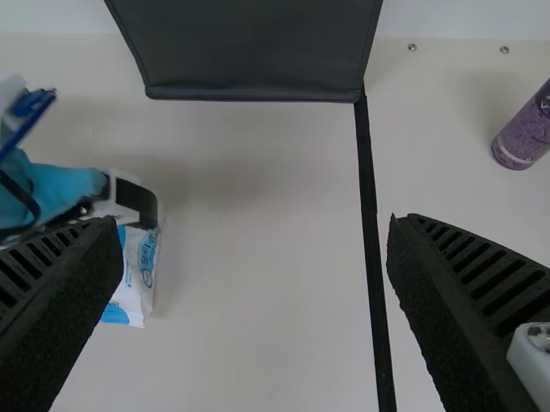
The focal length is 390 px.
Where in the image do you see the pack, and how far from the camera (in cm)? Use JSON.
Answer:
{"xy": [140, 271], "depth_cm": 40.7}

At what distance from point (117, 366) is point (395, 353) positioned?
290 mm

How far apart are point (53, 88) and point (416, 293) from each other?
1.987 ft

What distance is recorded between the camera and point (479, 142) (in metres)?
0.512

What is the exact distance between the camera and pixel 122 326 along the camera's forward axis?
0.419m

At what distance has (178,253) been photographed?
17.82 inches

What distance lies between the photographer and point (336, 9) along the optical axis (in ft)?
1.344

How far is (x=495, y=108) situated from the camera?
0.535 m

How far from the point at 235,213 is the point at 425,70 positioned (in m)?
0.353

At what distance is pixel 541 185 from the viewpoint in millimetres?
486

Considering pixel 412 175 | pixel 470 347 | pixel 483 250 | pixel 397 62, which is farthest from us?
pixel 397 62

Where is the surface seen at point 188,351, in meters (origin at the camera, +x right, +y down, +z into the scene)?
(-0.091, 0.152, 0.410)

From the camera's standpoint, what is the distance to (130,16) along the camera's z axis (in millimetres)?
424

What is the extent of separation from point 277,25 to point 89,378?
0.426 meters

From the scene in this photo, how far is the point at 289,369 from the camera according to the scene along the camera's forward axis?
402mm

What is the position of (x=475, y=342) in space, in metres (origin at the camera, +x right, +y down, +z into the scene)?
(0.035, 0.024, 0.067)

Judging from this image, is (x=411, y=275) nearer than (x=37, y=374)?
No

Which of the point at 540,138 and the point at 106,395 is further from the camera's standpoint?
the point at 540,138
